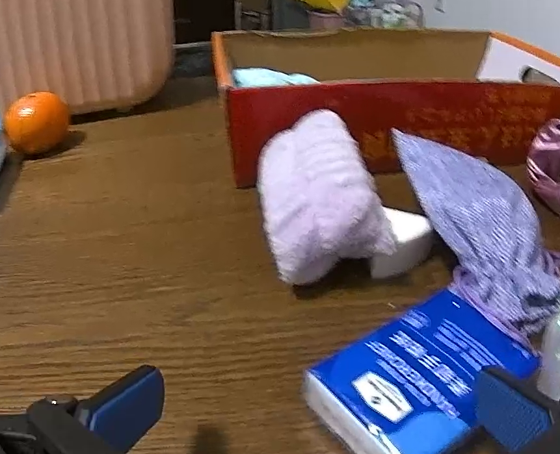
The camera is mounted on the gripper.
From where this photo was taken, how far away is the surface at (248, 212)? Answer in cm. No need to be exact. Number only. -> 31
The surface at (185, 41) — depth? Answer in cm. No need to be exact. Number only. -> 457
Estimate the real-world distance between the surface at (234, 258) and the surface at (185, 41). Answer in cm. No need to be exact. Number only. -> 479
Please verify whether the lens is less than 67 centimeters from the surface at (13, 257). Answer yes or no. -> yes
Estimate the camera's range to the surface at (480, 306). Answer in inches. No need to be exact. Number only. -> 7
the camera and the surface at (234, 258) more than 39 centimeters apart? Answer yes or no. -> no
